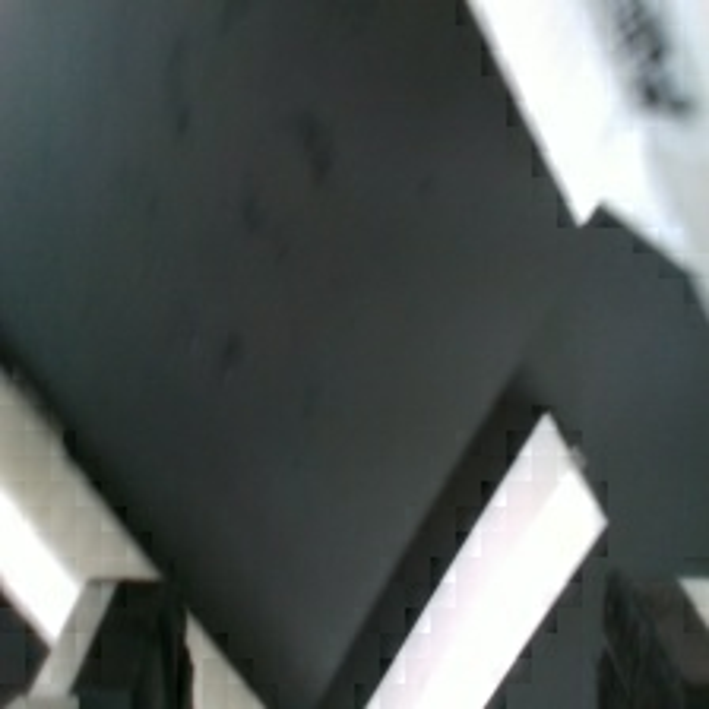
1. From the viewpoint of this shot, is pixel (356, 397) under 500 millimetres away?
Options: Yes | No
Yes
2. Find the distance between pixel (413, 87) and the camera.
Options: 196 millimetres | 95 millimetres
196 millimetres
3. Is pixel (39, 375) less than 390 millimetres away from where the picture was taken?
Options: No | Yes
Yes
